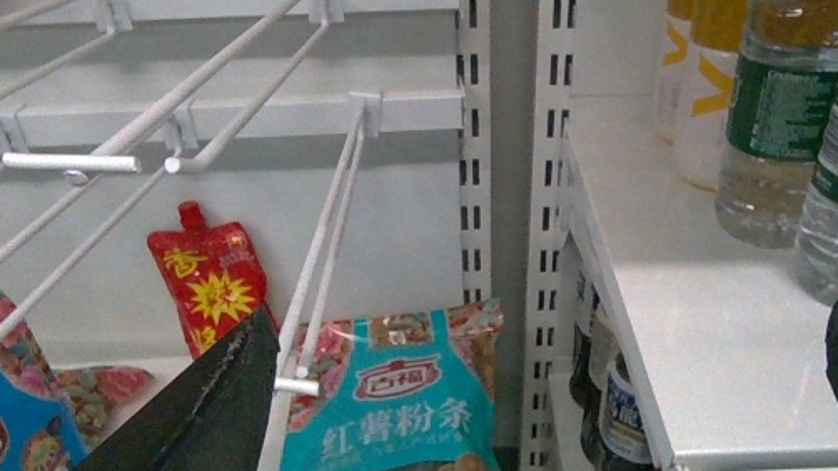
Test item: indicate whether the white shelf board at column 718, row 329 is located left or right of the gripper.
right

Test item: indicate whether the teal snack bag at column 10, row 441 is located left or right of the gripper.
left

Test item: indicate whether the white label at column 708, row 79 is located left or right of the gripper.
right

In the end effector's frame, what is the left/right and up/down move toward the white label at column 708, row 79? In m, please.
right 0.137m / down 0.090m

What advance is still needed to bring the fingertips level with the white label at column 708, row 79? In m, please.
0.341m

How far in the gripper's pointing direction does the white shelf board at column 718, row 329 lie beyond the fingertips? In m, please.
0.192m

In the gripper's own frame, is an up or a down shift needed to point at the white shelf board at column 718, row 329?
down

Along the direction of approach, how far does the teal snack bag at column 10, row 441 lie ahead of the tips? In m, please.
0.190m

